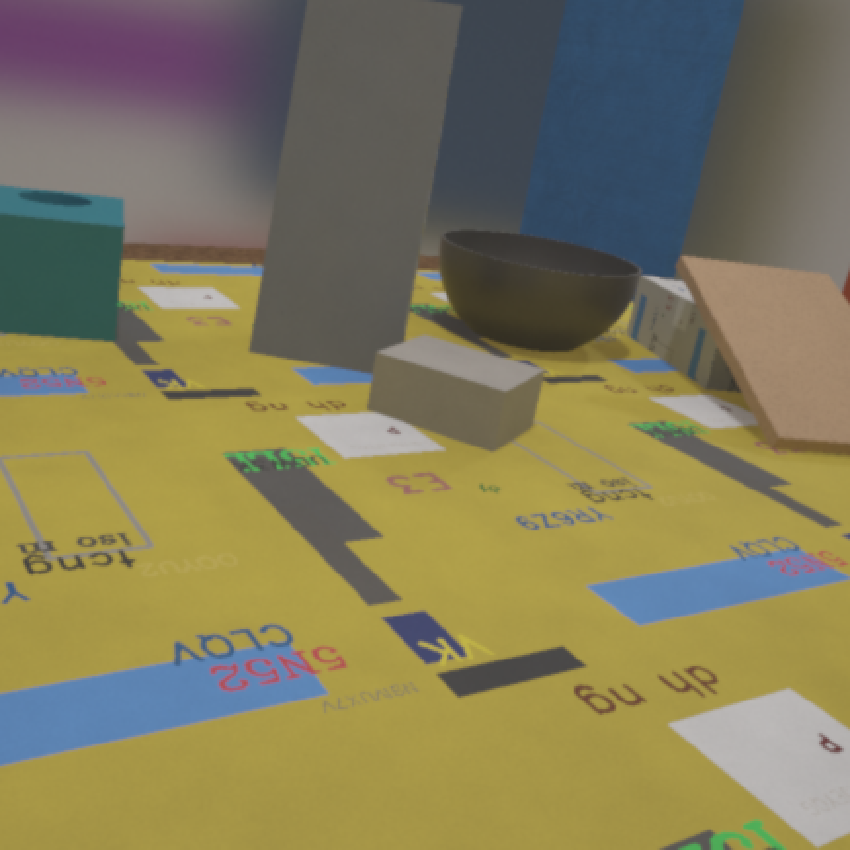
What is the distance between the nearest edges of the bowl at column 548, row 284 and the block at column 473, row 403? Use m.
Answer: 0.084
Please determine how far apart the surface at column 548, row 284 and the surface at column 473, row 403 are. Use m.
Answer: 0.131
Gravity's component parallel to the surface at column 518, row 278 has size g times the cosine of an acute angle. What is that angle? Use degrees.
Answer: 4
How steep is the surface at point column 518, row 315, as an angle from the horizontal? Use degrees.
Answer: 63
